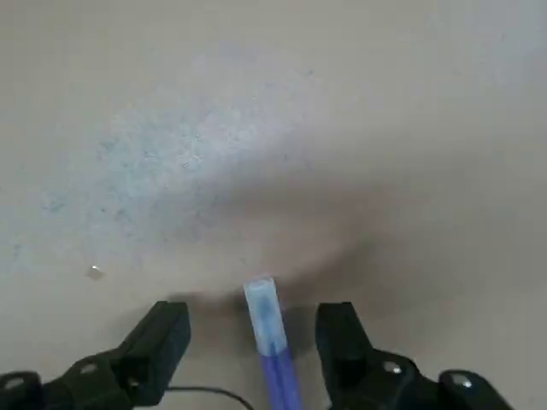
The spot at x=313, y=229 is 0.0 centimetres above the table.
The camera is 16.5 centimetres above the table.
